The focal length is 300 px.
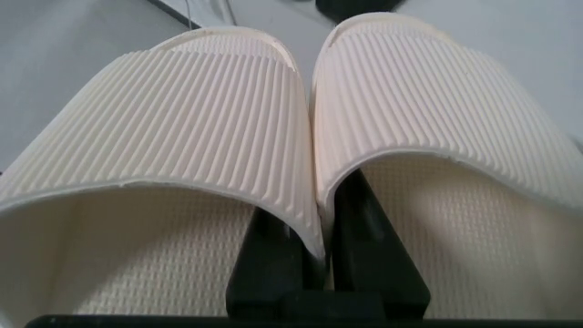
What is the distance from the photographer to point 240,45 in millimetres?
167

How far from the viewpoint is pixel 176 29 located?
152.9 cm

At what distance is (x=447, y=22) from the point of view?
30.2 centimetres

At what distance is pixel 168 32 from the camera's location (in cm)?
154.0
